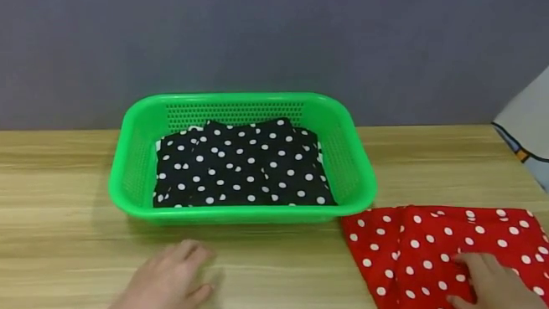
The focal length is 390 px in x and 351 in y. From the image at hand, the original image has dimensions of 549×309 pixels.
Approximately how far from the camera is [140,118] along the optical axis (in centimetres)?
62.6

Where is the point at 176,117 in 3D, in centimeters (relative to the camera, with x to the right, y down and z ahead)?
(-17.7, -7.3, 69.1)

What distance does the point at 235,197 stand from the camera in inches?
22.76

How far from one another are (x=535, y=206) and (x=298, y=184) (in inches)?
14.76

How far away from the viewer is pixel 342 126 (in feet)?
2.120

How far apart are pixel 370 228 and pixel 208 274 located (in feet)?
0.815

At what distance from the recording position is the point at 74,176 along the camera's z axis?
63.6 centimetres

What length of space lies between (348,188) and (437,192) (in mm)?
170

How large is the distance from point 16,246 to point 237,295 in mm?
329

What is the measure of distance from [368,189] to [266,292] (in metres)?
0.209

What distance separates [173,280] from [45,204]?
0.317m

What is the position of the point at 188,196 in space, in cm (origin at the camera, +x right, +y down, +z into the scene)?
(-12.7, 6.8, 57.1)

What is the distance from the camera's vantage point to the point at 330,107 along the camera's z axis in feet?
2.168

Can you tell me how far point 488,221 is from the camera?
655 millimetres

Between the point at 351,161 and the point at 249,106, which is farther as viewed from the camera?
the point at 249,106

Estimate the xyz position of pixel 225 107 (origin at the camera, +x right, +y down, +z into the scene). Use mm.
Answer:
(-87, -95, 691)

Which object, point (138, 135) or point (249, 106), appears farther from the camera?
point (249, 106)

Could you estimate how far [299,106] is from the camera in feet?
2.312

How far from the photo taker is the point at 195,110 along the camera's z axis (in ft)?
2.249

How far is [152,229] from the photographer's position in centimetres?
58.8
